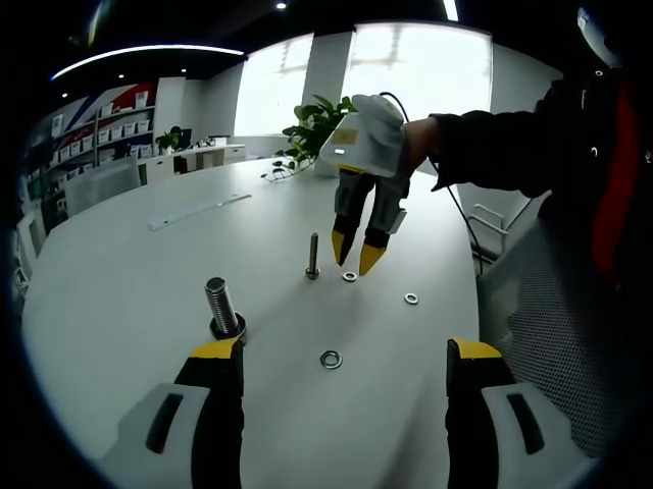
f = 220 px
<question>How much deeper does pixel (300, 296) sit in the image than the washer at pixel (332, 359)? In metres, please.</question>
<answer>0.067</answer>
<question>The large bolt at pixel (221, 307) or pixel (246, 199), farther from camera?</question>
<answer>pixel (246, 199)</answer>
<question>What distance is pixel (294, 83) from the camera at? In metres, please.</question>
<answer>2.576</answer>
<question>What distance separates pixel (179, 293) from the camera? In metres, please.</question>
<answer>0.207</answer>
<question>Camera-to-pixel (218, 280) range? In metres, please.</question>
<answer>0.151</answer>
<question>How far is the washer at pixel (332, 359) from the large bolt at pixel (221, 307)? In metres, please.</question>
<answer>0.105</answer>
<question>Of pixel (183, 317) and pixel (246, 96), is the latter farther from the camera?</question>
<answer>Yes.</answer>
